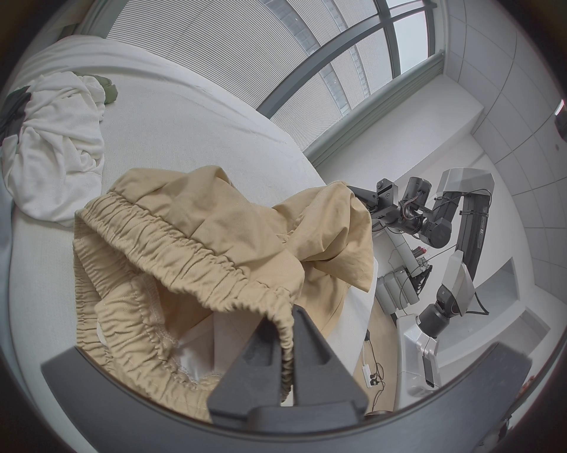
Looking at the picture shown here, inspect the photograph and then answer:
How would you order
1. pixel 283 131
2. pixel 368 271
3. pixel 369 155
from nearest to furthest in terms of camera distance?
1. pixel 368 271
2. pixel 283 131
3. pixel 369 155

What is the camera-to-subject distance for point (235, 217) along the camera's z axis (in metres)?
0.10

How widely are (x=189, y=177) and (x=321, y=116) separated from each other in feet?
5.74

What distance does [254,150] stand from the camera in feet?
1.42

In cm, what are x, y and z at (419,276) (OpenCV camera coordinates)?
(185.8, 67.4, 157.3)

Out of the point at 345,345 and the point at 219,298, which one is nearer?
the point at 219,298

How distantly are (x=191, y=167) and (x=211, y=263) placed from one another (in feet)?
0.68

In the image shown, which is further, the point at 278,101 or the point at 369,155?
the point at 369,155

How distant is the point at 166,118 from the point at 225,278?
339 millimetres

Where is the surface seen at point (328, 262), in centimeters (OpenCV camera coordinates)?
(7.0, 5.4, 22.4)

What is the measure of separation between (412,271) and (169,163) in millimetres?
2514

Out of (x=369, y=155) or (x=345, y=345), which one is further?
(x=369, y=155)

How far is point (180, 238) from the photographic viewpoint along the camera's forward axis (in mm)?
71

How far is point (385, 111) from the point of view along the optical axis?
53.94 inches

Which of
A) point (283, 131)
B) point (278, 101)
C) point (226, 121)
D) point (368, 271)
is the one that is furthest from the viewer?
point (283, 131)

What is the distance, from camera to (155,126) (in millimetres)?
184

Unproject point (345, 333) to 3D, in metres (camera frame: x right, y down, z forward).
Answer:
(0.125, 0.212, 0.252)

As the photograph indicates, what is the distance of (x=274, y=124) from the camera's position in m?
1.12

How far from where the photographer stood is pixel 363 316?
13.96 inches

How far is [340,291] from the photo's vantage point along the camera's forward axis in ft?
0.96

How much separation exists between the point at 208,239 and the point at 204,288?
27 millimetres

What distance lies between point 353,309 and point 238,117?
0.77 m

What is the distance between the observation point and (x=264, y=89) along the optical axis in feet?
3.27
